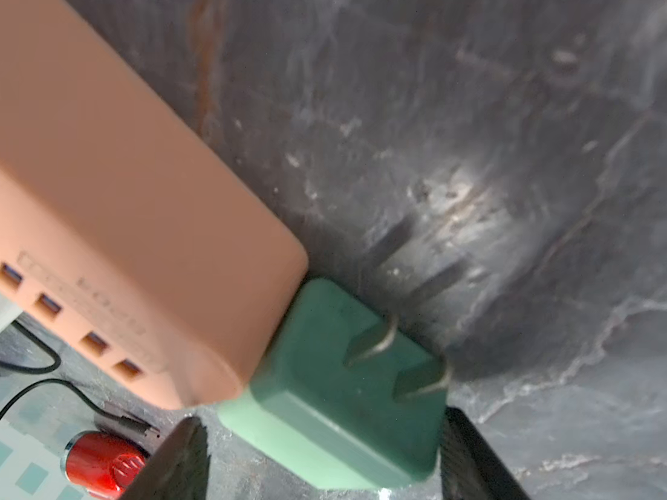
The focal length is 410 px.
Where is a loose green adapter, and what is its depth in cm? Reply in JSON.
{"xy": [339, 390], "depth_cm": 8.3}
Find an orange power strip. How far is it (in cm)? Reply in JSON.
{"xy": [0, 151], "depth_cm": 6.7}
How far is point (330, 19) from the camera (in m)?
0.062
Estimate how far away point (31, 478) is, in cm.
60.1
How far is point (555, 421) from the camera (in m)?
0.099
